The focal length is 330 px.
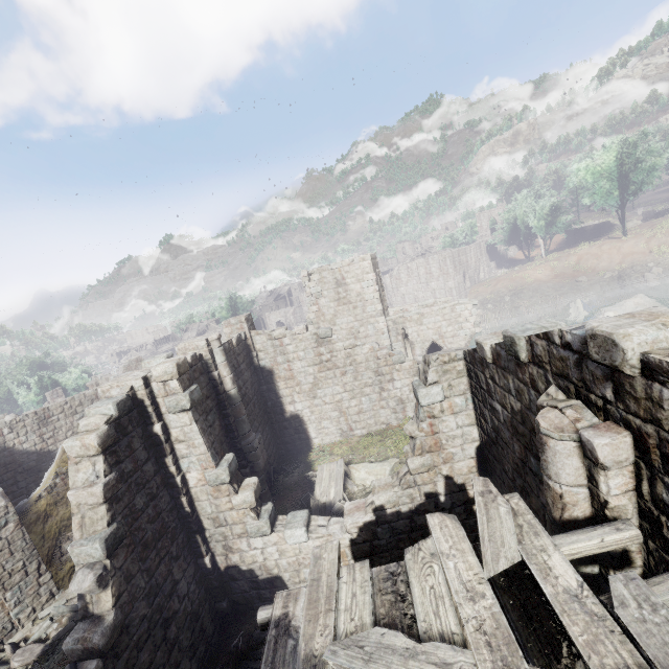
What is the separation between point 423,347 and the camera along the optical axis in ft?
77.3

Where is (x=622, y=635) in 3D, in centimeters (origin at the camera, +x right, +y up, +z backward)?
(223, -233, -259)

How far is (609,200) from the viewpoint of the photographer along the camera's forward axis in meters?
42.6

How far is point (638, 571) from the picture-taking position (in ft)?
12.5

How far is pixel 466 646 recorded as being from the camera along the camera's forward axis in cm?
285

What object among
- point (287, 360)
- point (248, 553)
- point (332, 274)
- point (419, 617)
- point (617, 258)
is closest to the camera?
point (419, 617)

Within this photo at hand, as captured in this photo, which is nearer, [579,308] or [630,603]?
[630,603]

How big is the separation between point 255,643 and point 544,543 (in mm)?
9924

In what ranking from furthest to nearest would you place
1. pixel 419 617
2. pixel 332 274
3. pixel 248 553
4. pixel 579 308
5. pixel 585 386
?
pixel 579 308 > pixel 332 274 > pixel 248 553 > pixel 585 386 > pixel 419 617

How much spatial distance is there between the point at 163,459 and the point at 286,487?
853cm

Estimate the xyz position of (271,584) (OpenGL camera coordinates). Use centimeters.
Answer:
(-195, -772, -1032)

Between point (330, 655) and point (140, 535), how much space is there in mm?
7077

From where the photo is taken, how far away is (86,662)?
238 inches

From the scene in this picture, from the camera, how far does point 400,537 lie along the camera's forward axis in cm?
987

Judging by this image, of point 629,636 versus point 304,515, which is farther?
point 304,515

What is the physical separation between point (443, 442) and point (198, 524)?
24.7 feet

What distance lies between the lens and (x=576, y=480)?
157 inches

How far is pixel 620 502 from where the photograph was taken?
365 cm

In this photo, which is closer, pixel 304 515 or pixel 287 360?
pixel 304 515

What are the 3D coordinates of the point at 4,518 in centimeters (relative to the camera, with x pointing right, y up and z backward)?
(-1185, -663, -1202)

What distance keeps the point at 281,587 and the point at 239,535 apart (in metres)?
2.17

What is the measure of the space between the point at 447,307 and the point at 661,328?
20153mm

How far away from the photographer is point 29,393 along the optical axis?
46656mm
